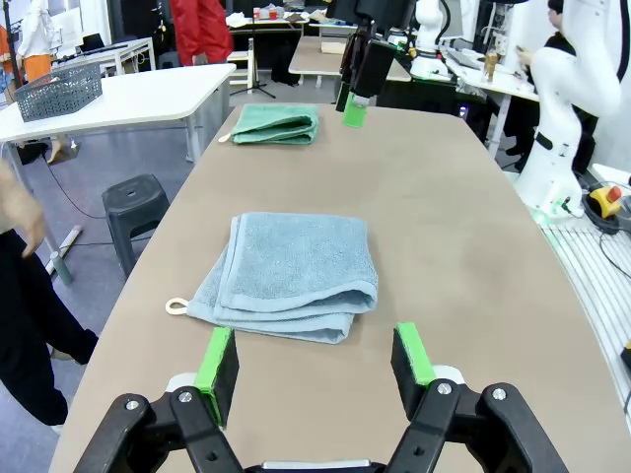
Prompt: To pick up the grey-blue towel @ (293, 273), how wide is it across, in cm? Leave out the unit.
Response: 19.9

Prompt: Camera-wise, the grey-blue towel @ (293, 273) or the green towel @ (277, 124), which is closer?
Response: grey-blue towel

